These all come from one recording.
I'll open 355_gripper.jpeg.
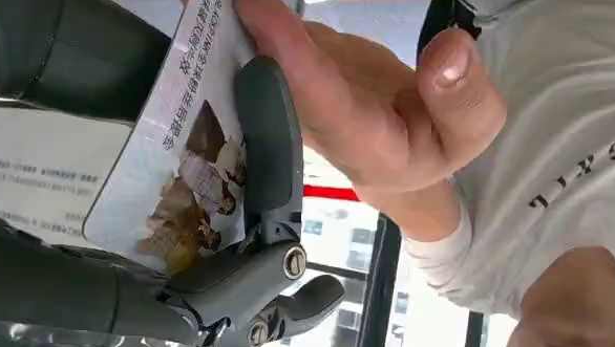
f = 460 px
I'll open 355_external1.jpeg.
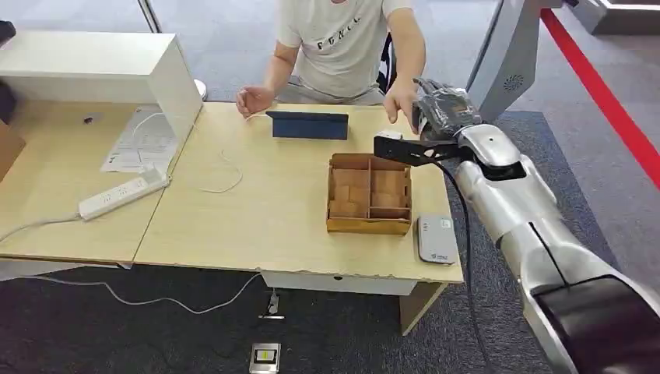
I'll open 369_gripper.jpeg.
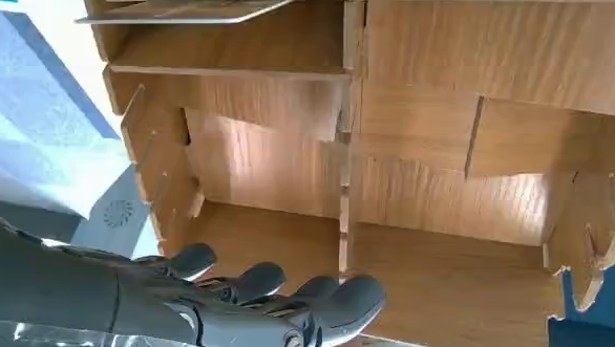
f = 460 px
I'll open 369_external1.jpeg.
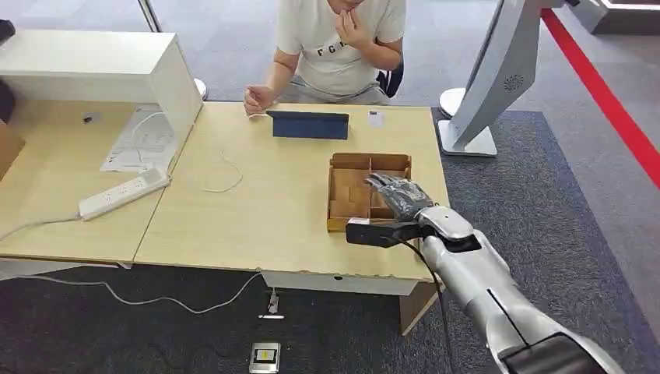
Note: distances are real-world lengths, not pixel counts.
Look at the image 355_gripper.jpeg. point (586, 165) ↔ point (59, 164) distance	124.0 inches
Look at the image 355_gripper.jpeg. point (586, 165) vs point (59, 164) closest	Point (586, 165)
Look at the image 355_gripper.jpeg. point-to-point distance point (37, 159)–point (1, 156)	13.2 inches
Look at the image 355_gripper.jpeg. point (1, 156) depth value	122.1 inches
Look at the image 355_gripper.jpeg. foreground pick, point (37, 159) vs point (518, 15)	Point (518, 15)
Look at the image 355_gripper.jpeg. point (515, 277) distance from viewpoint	23.8 inches
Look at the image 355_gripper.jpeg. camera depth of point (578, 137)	23.8 inches
